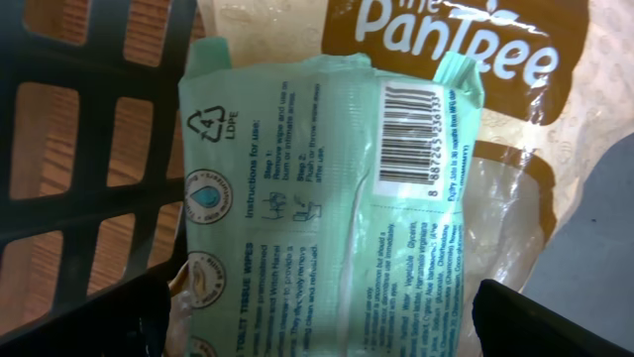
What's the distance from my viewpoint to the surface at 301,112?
73 mm
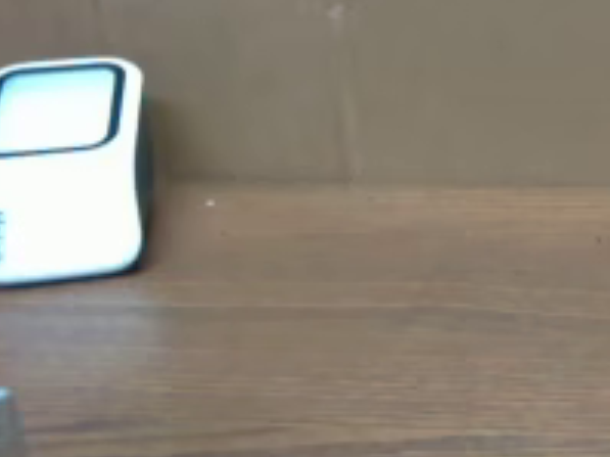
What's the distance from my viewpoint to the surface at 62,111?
593 mm
